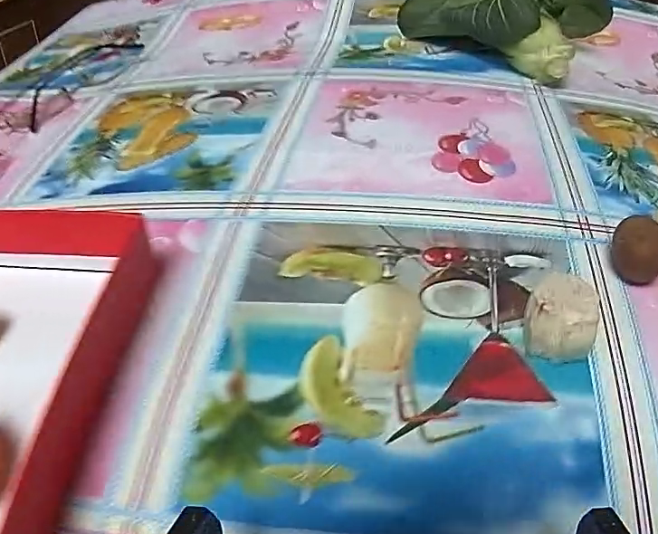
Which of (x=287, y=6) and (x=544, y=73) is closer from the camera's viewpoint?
(x=544, y=73)

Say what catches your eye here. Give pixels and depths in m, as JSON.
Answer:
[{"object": "red-rimmed tray", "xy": [81, 405], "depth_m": 0.149}, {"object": "leafy vegetable", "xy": [510, 12], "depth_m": 0.316}]

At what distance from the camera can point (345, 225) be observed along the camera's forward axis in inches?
8.71

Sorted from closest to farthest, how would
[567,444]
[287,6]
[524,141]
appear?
1. [567,444]
2. [524,141]
3. [287,6]

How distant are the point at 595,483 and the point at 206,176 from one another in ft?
0.68

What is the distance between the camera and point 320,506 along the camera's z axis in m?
0.14

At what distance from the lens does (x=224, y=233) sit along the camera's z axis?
0.22 m

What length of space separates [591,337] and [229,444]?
11.3 centimetres

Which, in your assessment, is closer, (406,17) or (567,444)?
(567,444)

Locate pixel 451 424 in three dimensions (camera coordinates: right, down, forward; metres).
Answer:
(0.035, 0.045, 0.151)

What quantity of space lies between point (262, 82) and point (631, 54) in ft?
0.91

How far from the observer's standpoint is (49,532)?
0.417ft

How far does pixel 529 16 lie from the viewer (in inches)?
12.21

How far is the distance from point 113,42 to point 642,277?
17.32 inches

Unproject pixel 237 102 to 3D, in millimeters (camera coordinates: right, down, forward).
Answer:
(-55, -98, 317)

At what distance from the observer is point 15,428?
0.15 m

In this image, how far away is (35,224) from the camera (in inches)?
7.90

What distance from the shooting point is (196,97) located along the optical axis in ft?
1.08
